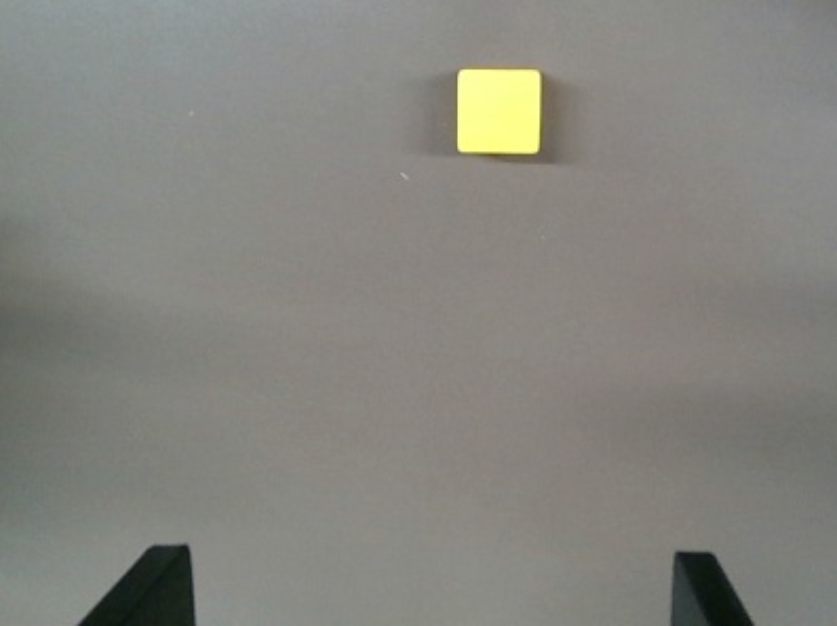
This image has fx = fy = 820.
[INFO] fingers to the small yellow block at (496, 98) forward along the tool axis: 0.34 metres
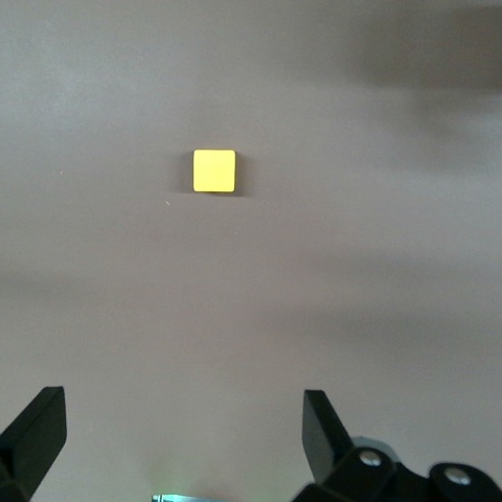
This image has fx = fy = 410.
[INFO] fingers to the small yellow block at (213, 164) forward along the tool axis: 0.34 metres
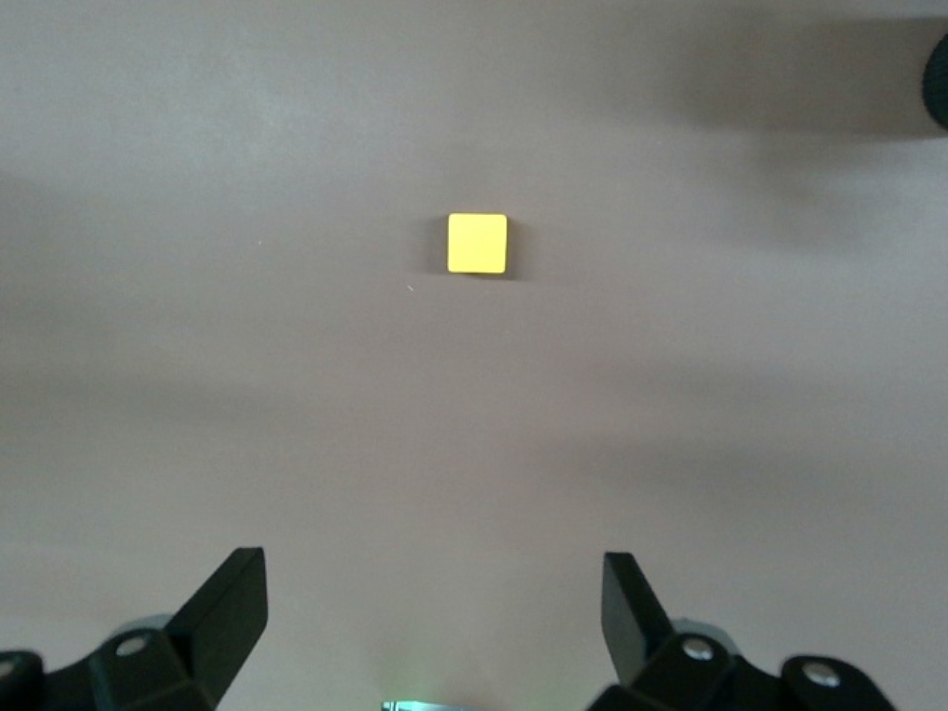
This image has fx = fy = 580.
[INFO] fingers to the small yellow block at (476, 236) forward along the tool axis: 0.34 metres
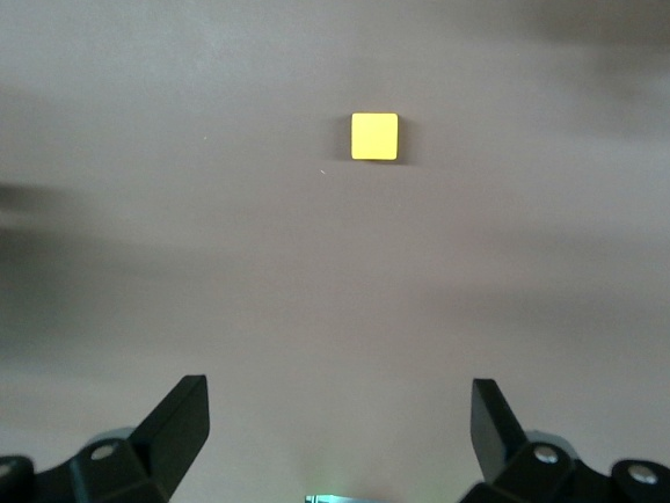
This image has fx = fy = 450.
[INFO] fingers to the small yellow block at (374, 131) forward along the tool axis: 0.34 metres
